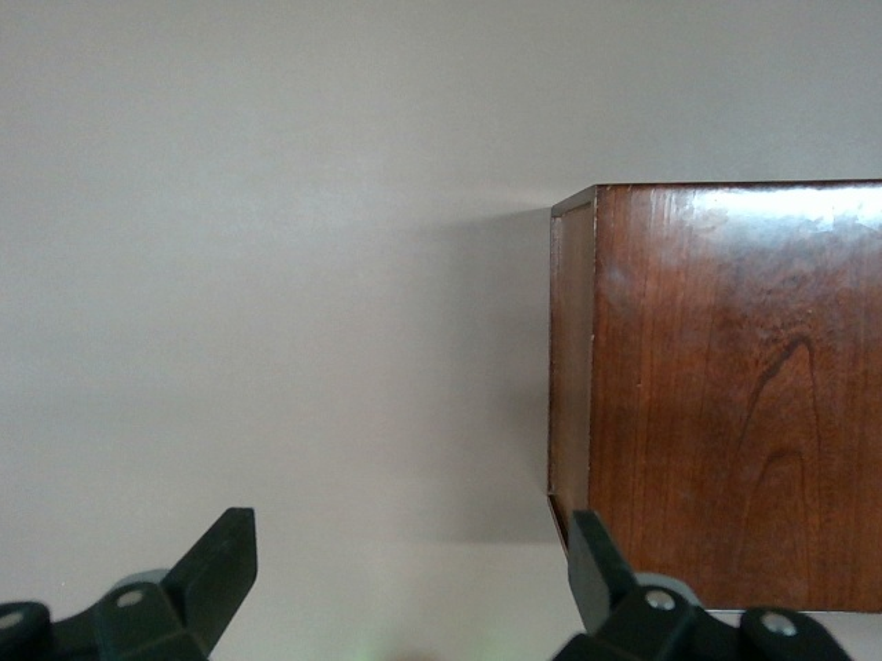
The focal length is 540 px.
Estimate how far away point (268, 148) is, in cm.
59.9
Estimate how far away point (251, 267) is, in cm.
62.1
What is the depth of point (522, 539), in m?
0.659
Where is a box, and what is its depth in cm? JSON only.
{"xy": [717, 413], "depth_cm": 41.0}
